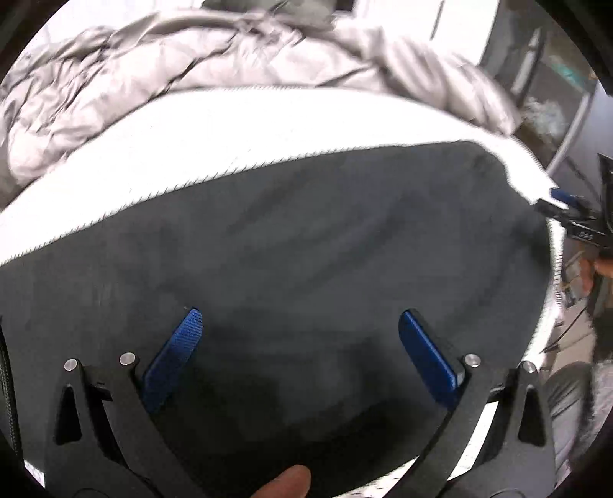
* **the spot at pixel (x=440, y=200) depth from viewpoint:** 22 cm
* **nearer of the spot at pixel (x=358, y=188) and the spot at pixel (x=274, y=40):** the spot at pixel (x=358, y=188)
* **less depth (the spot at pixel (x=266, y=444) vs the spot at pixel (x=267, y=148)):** the spot at pixel (x=266, y=444)
